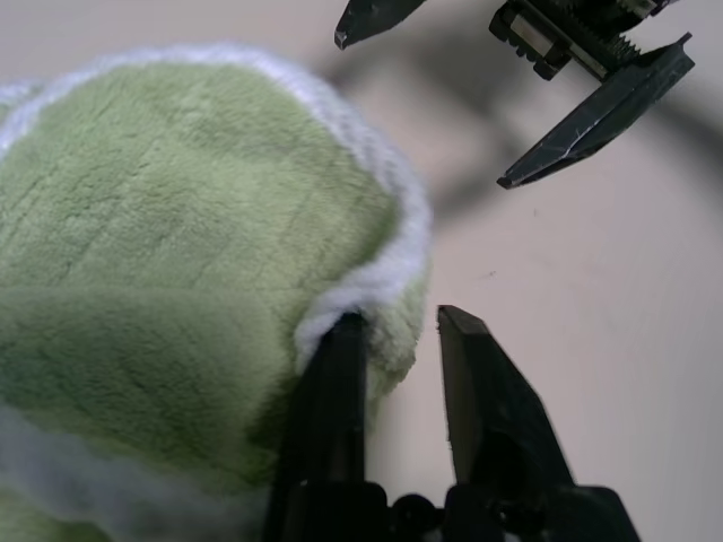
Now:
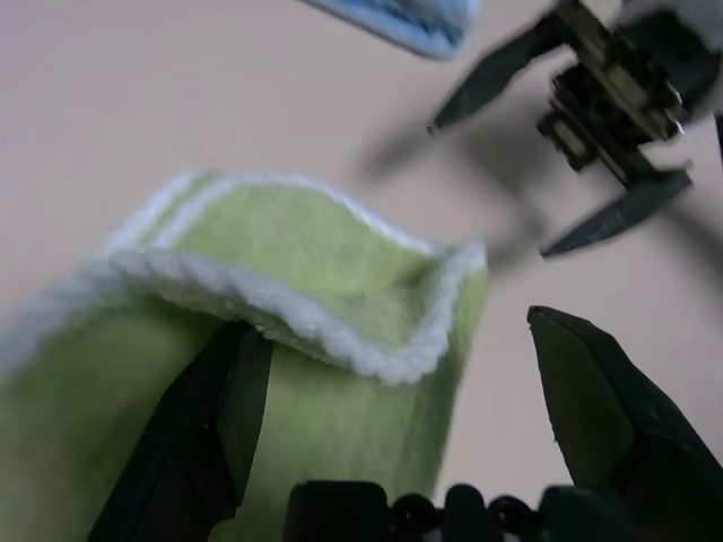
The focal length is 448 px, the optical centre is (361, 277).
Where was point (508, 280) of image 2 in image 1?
[475, 217]
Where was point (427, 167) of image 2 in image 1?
[368, 90]
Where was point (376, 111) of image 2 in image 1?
[301, 27]
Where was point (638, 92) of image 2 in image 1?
out of view
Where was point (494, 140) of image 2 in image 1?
[454, 50]
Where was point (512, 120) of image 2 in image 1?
[477, 24]
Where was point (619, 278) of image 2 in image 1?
[616, 202]
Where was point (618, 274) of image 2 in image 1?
[614, 198]
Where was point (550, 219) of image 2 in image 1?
[528, 139]
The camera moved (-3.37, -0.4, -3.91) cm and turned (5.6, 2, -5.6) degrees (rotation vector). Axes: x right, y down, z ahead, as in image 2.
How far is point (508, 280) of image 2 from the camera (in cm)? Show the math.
Same point in image 1: (475, 217)
Lens distortion: small
With the camera's turn undone = (475, 217) rotated by (-5.6, -2, 5.6) degrees = (461, 272)
Parallax in x = 461 - 508 = -47 px
Pixels from centre = 461 - 361 = 100 px
Depth = (focal length * move right - pixels from centre * move ahead) / parallax = (448 * (-3.37) - 100 * (-3.91)) / (-47) = (-1509.76 - (-391)) / (-47) = -1118.76 / (-47) = 23.8 cm
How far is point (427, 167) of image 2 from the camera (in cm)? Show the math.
Same point in image 1: (368, 90)
Lens distortion: small
With the camera's turn undone = (368, 90) rotated by (-5.6, -2, 5.6) degrees = (368, 140)
Parallax in x = 368 - 427 = -59 px
Pixels from centre = 368 - 361 = 7 px
Depth = (focal length * move right - pixels from centre * move ahead) / parallax = (448 * (-3.37) - 7 * (-3.91)) / (-59) = (-1509.76 - (-27.37)) / (-59) = -1482.39 / (-59) = 25.1 cm
